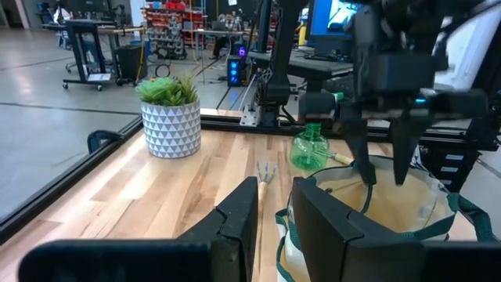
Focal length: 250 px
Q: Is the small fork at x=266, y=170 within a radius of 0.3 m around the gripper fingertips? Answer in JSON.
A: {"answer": false}
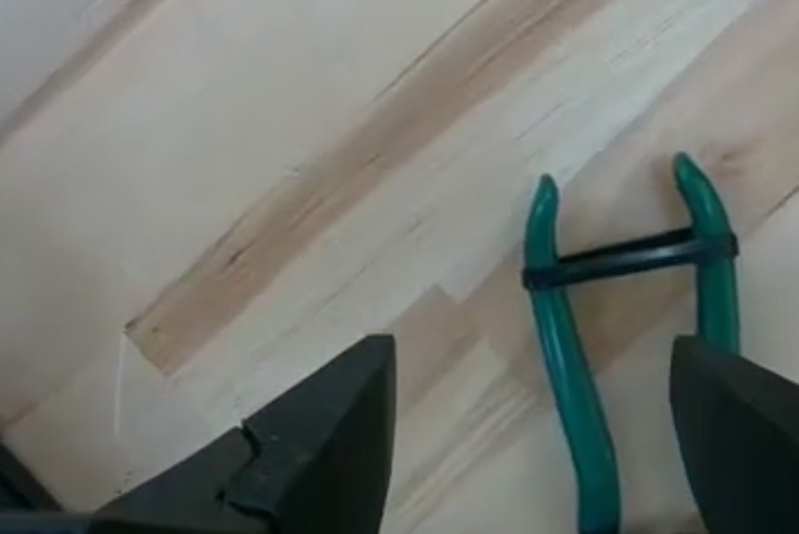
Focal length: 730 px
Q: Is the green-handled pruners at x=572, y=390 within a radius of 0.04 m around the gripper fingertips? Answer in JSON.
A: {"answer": false}
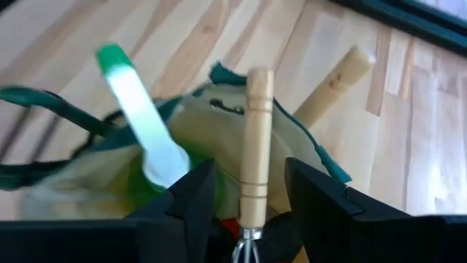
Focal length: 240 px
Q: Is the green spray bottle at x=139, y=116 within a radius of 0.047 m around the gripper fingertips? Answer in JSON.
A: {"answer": false}
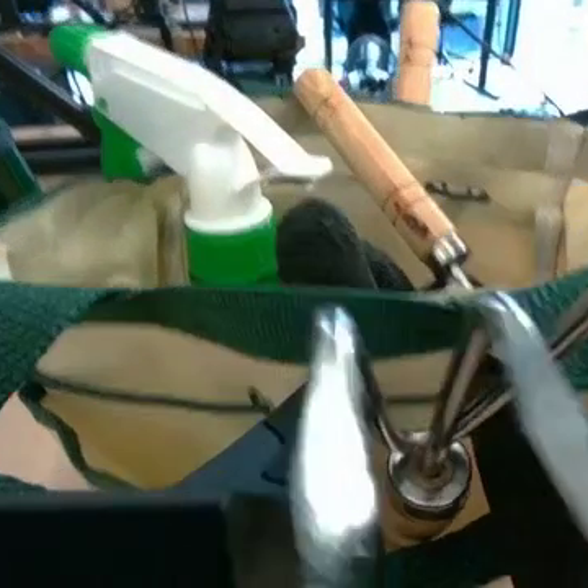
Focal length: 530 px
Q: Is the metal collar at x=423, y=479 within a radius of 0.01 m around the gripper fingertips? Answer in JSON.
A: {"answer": false}
